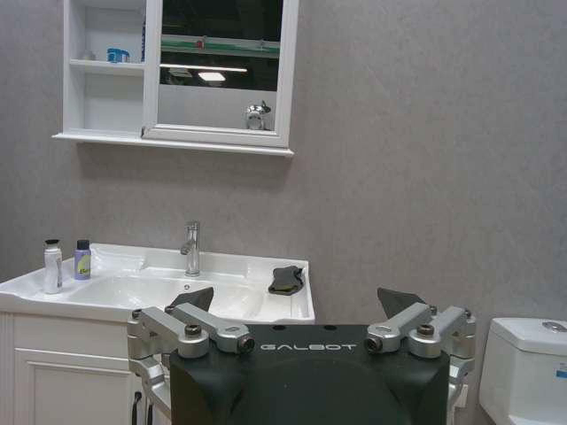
By my estimate, the towel at pixel column 286, row 279 is 110.0 centimeters from the camera.
The point at column 329, row 117 lies at roughly 117.9 centimeters from the camera.
The point at column 89, row 150 and the point at column 204, row 150 are 42.0 centimeters apart.
Along the camera's viewing axis, the point at column 421, row 73 is 114.0 centimeters out.
